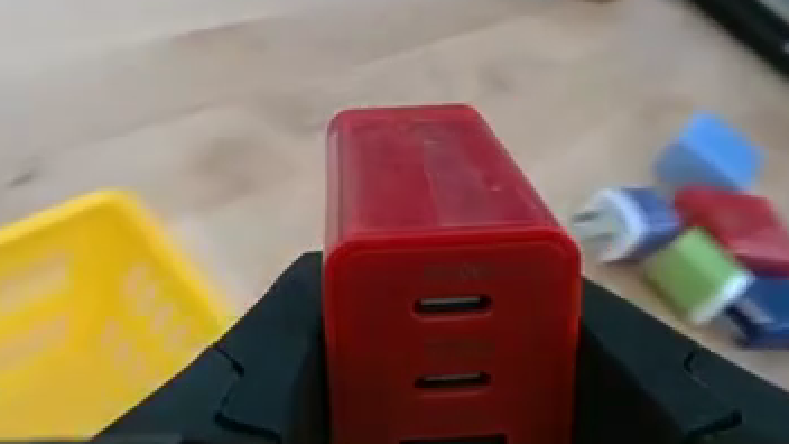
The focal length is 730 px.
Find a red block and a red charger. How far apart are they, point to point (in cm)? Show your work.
Red block: at (734, 214), depth ≈ 36.9 cm
Red charger: at (453, 259), depth ≈ 7.4 cm
Offset across the image ≈ 18.3 cm
Depth offset = 36.9 - 7.4 = 29.5 cm
Total distance = √(offset across the image² + depth offset²) = √(18.3² + 29.5²) = 34.7 cm
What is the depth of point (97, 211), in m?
0.194
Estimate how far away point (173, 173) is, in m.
0.286
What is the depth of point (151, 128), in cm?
29.8
